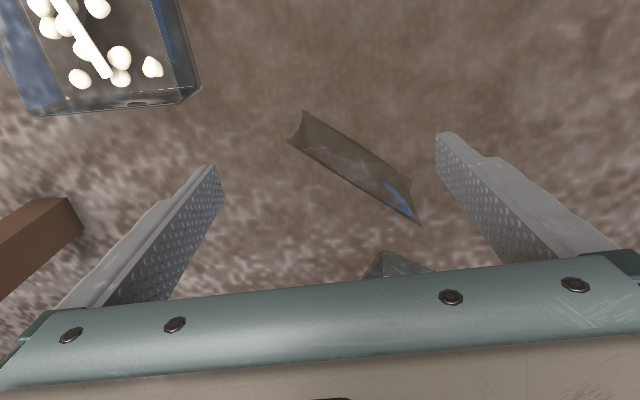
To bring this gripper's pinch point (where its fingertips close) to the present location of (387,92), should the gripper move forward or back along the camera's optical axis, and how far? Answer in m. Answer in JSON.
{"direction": "forward", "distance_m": 0.126}

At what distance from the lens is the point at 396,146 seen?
0.361 m

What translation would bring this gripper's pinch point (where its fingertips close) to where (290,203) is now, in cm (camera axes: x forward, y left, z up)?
(20.5, 3.8, -2.3)

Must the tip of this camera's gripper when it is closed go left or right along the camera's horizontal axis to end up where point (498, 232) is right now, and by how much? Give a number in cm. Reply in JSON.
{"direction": "right", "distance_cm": 6.2}

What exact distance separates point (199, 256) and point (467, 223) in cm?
34.7

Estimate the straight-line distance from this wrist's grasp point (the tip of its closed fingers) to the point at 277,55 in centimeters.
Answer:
17.3

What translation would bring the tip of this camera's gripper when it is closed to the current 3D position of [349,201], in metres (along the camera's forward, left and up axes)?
(0.195, -0.031, -0.021)

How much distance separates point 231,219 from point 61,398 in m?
0.379

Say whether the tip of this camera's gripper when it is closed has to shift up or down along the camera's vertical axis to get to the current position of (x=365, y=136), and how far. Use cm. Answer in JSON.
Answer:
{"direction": "up", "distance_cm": 4.7}

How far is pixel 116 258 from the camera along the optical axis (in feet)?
0.409

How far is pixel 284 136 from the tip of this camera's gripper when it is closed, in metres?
0.174

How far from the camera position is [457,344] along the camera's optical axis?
62 millimetres

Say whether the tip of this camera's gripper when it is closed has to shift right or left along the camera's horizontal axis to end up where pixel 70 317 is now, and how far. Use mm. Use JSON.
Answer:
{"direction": "left", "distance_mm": 63}

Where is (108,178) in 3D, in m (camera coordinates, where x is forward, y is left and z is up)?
(0.423, 0.258, 0.026)

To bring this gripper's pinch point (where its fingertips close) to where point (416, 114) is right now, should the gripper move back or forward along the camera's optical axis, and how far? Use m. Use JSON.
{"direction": "forward", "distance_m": 0.134}

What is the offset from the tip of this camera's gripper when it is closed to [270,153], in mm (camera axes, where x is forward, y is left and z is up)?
(174, 58, 32)

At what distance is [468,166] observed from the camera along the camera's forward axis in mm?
151

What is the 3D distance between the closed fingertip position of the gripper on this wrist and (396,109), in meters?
0.167

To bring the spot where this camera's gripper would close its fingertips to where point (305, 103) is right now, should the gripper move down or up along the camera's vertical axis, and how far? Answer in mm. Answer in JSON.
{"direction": "up", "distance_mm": 78}

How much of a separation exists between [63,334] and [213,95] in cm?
31.3
